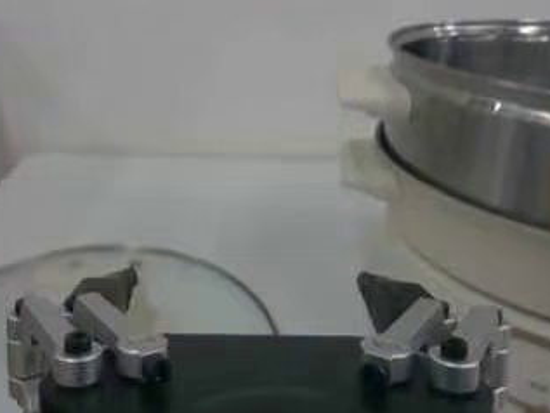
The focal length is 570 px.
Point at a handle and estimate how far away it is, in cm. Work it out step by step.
Location: (370, 91)
Edges: (339, 92), (408, 92)
Span in pixels = 408 - 339 = 69 px
Actual span: about 4.5 cm
Distance from the camera = focal length * actual span / span in pixels = 570 * 4.5 / 69 = 37.2 cm
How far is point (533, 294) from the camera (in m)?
0.32
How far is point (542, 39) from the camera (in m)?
0.49
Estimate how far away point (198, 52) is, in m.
0.73
